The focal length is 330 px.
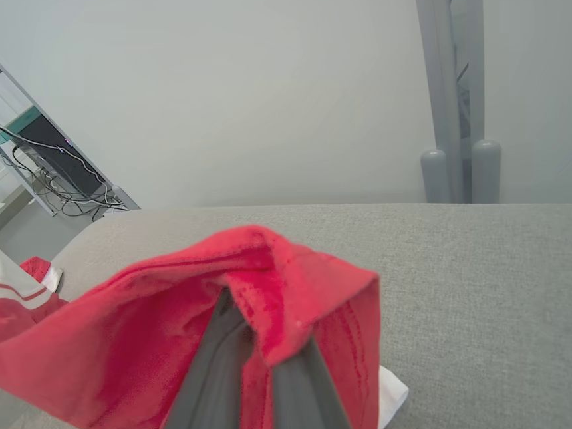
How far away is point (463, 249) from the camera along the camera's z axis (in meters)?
0.27

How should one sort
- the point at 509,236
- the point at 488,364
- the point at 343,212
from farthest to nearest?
the point at 343,212 > the point at 509,236 > the point at 488,364

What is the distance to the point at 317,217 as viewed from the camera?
0.37 metres

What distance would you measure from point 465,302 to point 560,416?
0.08 meters

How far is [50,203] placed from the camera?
5.146 feet

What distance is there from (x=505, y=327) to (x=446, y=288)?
4.4cm

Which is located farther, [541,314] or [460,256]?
[460,256]

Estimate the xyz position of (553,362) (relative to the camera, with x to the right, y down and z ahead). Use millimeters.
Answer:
(152, 84, 190)

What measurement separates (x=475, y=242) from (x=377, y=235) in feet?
0.26

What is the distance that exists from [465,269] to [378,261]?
0.210 ft

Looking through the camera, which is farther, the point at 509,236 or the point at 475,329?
the point at 509,236

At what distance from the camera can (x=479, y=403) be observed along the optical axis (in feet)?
0.61

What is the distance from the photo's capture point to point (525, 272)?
0.24 meters

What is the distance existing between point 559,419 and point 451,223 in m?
0.16

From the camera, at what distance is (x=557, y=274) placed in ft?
0.75

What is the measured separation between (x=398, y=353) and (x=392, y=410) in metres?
0.04

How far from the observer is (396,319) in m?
0.24

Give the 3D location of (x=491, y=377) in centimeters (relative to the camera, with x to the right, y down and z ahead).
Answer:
(11.9, 9.5, 19.4)

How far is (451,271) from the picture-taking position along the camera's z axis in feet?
0.84

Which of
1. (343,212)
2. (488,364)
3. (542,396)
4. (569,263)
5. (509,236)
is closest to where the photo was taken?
(542,396)

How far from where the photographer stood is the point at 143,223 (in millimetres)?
522

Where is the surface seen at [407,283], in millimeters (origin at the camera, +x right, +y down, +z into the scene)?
(94, 54, 262)

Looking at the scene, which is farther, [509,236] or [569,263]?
[509,236]
